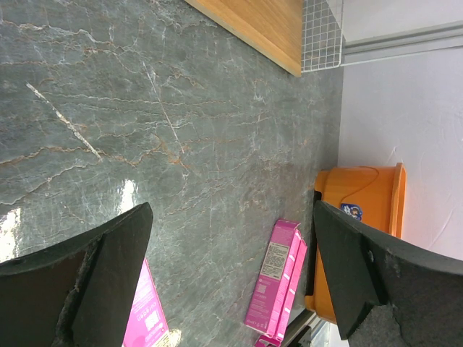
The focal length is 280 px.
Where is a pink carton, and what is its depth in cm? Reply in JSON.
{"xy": [264, 311], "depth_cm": 40.8}
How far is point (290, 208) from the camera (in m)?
0.53
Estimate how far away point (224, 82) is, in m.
0.34
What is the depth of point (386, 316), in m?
0.08
